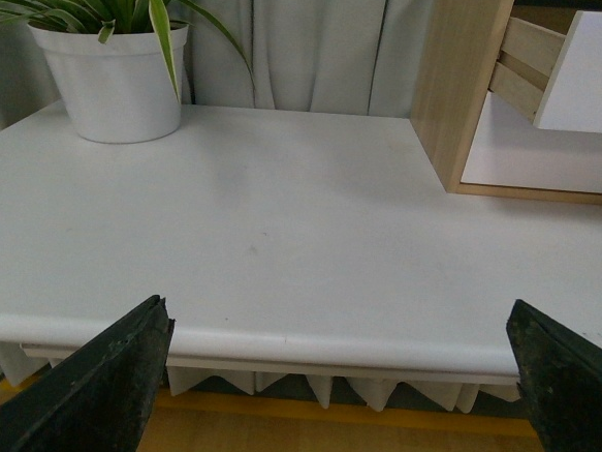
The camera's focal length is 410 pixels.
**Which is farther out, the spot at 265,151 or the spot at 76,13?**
The spot at 265,151.

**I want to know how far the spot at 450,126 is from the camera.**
471 mm.

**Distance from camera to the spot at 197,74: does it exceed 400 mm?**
Yes.

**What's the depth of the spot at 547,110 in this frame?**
306 mm.

